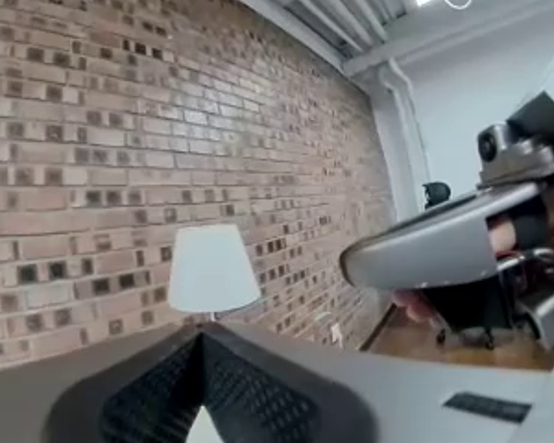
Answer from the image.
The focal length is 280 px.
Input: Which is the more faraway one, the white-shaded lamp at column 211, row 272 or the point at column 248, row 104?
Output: the point at column 248, row 104
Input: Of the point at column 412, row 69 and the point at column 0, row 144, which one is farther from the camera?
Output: the point at column 412, row 69
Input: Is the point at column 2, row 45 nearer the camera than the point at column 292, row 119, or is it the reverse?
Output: the point at column 2, row 45
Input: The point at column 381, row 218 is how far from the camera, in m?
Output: 2.76 m
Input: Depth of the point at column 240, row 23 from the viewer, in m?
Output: 1.24 m
